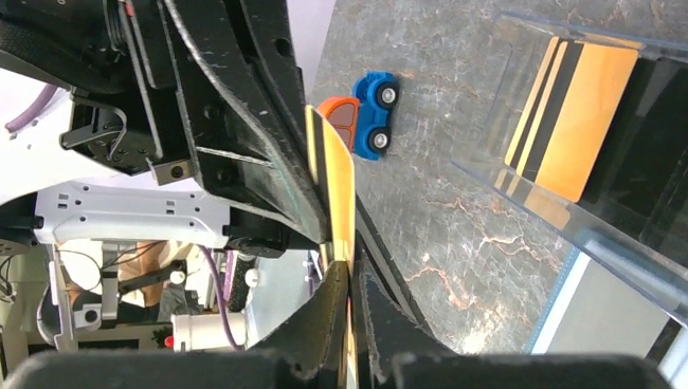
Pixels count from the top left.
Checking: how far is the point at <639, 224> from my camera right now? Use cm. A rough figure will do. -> About 23 cm.
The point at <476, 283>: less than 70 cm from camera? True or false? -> True.
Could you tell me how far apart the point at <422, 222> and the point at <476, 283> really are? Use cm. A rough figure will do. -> About 9 cm.
